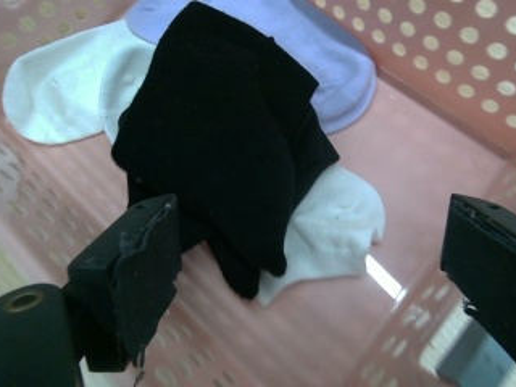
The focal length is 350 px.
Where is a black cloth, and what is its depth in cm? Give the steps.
Position in the image: (181, 152)
Edge pixels: (131, 104), (306, 191)
Size in the image = sqrt((306 - 131)^2 + (191 - 104)^2) = 195 px
Physical size ≈ 9.8 cm
Depth = focal length * physical size / size in the image = 350 * 9.8 / 195 = 17.6 cm
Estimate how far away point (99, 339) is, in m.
0.066
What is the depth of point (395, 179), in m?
0.202
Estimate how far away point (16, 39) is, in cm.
21.2
